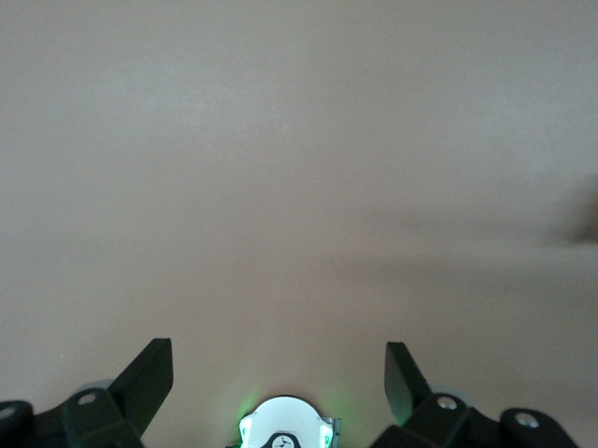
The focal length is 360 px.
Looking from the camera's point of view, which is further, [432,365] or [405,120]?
[432,365]

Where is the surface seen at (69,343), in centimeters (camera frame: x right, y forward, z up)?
(-46.0, 71.1, -23.0)

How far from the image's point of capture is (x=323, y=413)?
0.71 m

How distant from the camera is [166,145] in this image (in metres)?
0.61

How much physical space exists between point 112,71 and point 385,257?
55.6cm

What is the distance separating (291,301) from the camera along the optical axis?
2.170 ft

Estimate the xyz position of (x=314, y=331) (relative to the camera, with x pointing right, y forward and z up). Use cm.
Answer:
(2.3, 67.1, -19.3)

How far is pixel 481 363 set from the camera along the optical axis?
66.0 centimetres

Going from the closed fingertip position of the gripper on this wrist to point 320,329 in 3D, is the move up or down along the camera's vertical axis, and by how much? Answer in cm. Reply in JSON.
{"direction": "down", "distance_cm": 12.5}

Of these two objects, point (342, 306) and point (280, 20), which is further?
point (342, 306)

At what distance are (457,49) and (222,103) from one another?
0.38 meters

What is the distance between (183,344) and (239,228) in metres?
0.26

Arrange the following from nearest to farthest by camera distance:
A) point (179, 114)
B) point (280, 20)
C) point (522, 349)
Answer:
point (280, 20) → point (179, 114) → point (522, 349)

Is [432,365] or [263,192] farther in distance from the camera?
[432,365]

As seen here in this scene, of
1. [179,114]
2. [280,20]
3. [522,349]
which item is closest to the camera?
[280,20]

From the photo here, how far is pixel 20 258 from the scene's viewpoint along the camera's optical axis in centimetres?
67.8

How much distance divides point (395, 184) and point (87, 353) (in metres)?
0.68

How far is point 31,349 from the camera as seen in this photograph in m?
0.72

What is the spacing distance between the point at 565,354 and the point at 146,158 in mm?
821

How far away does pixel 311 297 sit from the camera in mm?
657

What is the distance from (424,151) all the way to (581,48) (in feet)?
0.89

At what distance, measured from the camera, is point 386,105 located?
579 mm

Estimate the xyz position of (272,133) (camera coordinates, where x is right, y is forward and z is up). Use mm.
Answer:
(-49, 601, 156)

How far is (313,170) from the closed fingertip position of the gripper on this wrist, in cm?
47.3

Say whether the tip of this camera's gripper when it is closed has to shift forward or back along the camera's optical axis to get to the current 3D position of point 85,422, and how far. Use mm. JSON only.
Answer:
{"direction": "back", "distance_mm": 67}

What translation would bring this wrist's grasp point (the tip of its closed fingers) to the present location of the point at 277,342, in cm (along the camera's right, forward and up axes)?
(-3.6, 51.7, -15.3)

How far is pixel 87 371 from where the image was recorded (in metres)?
0.72
